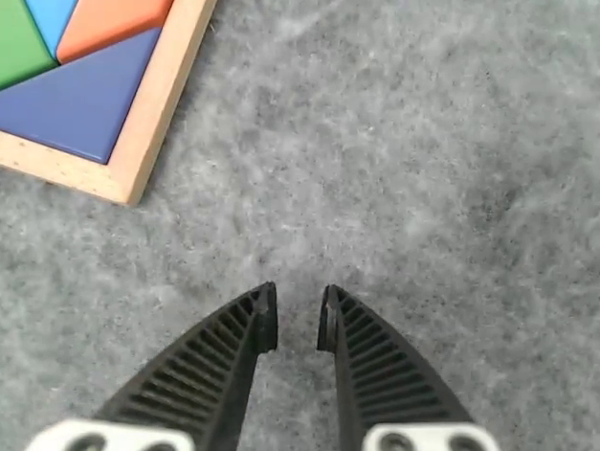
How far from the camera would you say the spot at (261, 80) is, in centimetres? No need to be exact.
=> 15cm
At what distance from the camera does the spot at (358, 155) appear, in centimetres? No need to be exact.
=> 14cm
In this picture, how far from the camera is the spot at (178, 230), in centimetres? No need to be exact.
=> 14cm
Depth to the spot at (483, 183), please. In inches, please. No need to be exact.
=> 6in
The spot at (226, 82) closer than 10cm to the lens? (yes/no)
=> No
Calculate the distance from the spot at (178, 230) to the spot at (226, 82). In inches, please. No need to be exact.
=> 2in
